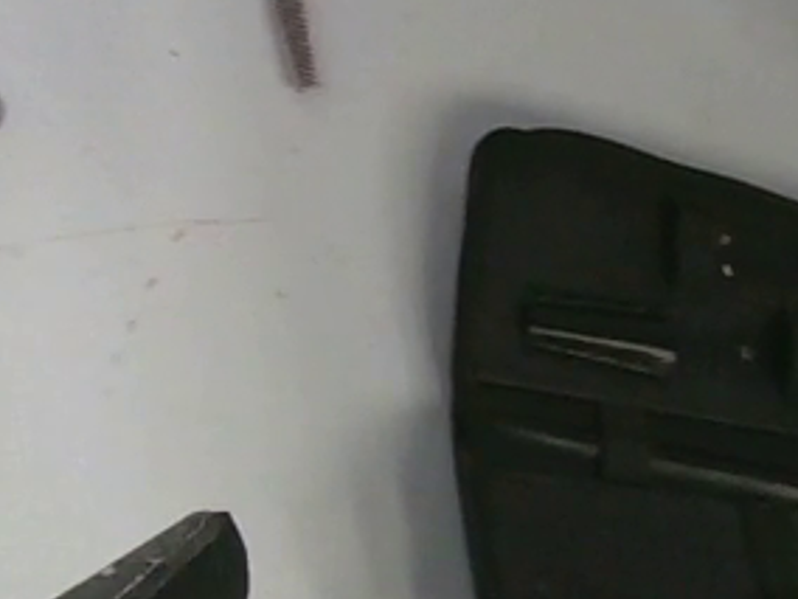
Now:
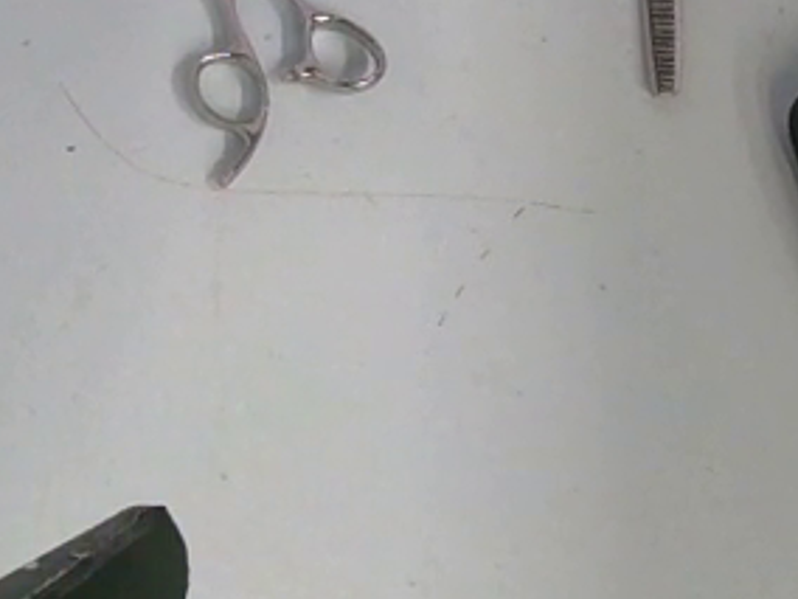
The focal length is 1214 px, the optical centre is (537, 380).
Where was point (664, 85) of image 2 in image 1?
[308, 80]
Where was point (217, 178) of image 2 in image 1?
out of view
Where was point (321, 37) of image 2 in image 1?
out of view
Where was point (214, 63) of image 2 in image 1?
out of view
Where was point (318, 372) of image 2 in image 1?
out of view
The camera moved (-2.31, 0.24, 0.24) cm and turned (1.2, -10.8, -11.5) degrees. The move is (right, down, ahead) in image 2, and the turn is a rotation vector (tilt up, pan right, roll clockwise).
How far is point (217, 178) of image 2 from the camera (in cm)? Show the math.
Match in image 1: out of view, so can't triangulate
Estimated depth ~ 35.1 cm
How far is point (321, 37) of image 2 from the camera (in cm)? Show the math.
Match in image 1: out of view, so can't triangulate
Estimated depth ~ 37.6 cm
